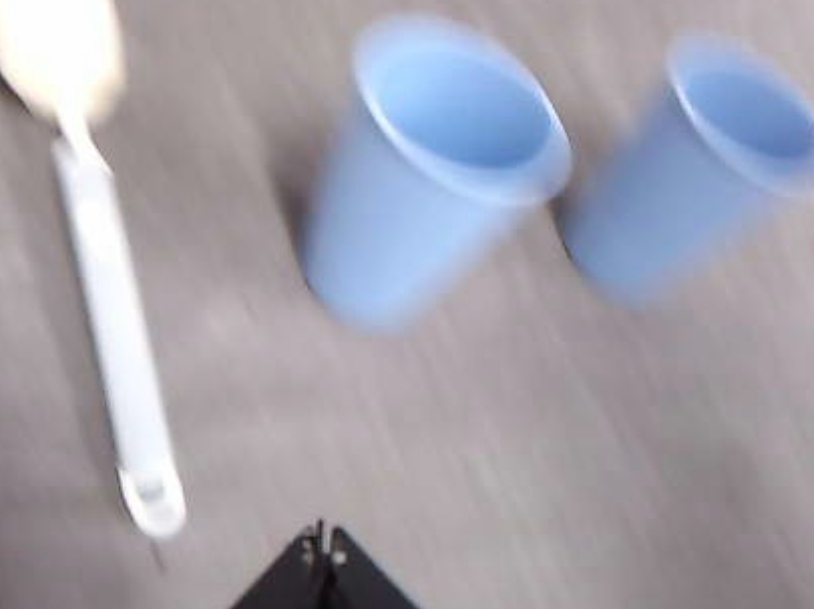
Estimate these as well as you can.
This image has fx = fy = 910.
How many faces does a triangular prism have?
Five faces
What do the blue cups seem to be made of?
Probably plastic
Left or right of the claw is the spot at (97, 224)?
I'd say left.
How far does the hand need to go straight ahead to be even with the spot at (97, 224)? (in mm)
Around 247mm forward.
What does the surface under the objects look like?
It is a greyish-brown surface with faint, blurry streaks.
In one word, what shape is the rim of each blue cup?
Round
